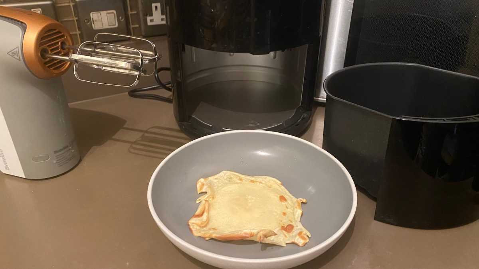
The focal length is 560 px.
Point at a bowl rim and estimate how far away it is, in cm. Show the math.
Pixel: (253, 260)
Opposite edges: (148, 203), (355, 210)
Apparent size = √((355 − 148)² + (210 − 203)²) = 207 px
Physical size ≈ 20.2 cm
Depth = focal length × physical size / apparent size = 560 × 20.2 / 207 = 54.6 cm
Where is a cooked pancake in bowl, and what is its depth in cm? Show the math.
Pixel: (248, 210)
Opposite edges: (196, 201), (310, 234)
Apparent size = √((310 − 196)² + (234 − 201)²) = 119 px
Physical size ≈ 13.0 cm
Depth = focal length × physical size / apparent size = 560 × 13.0 / 119 = 61.2 cm
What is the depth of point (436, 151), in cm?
57.4
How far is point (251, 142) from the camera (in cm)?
72.0
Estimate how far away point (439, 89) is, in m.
0.687
